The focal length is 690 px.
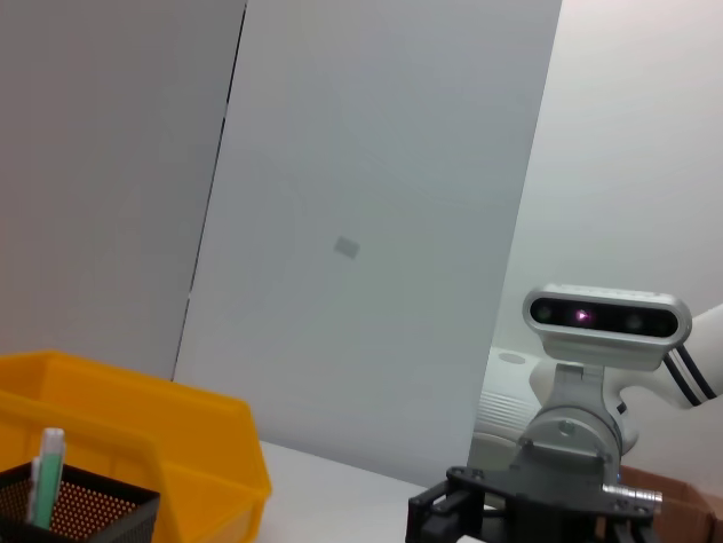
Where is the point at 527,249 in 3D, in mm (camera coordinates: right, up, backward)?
(640, 86, -2695)

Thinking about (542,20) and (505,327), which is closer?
(542,20)

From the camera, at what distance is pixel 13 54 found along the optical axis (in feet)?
1.87

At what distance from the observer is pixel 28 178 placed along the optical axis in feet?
2.00

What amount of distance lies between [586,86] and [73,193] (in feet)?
7.74

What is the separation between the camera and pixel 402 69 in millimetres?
900

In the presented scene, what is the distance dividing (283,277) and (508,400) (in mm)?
1948

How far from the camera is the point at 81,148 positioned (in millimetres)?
670

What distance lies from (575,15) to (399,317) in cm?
218.5

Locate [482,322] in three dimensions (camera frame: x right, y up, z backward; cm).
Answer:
(14.9, -6.3, -86.5)

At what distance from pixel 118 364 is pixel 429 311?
0.38 metres

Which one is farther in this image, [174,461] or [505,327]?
[505,327]

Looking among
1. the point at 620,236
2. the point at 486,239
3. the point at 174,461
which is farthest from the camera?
the point at 620,236

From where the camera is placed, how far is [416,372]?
0.88 m

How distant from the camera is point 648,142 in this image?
2.60m

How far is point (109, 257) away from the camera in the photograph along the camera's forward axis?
2.442 feet

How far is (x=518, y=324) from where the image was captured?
2.72 meters

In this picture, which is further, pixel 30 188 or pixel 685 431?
pixel 685 431

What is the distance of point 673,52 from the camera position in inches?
102.04

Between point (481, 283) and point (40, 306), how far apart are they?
497 millimetres

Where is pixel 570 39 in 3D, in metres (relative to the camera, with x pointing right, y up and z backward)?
(0.785, 0.874, -2.666)

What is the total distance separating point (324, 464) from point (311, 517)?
6.69 inches

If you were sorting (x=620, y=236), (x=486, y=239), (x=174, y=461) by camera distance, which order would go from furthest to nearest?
(x=620, y=236)
(x=486, y=239)
(x=174, y=461)
